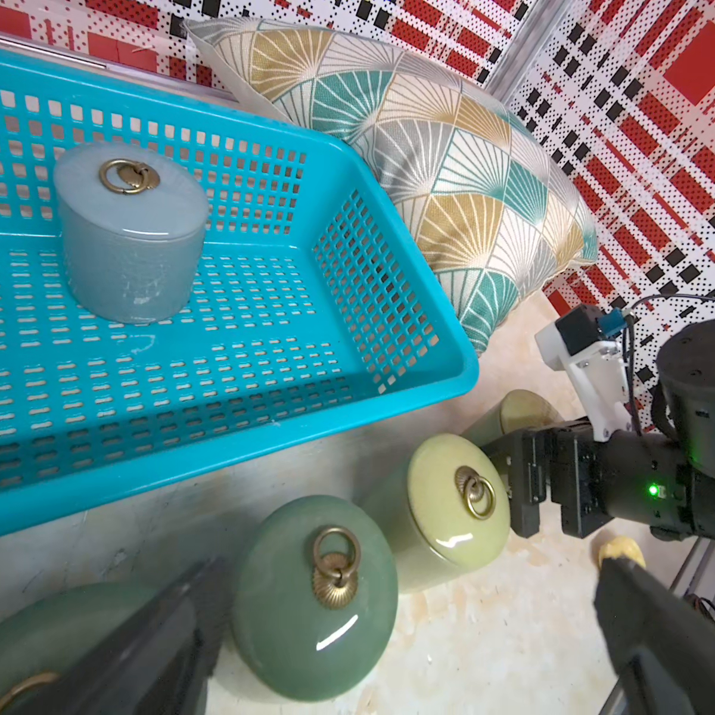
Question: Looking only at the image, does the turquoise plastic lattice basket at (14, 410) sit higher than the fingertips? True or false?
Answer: true

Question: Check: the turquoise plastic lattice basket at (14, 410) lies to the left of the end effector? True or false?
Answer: true

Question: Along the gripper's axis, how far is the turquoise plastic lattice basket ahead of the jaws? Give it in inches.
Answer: 5.1

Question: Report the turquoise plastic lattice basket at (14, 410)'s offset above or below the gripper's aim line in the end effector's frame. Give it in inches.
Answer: down by 1.7

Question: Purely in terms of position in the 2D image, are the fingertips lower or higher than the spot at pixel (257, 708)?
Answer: higher

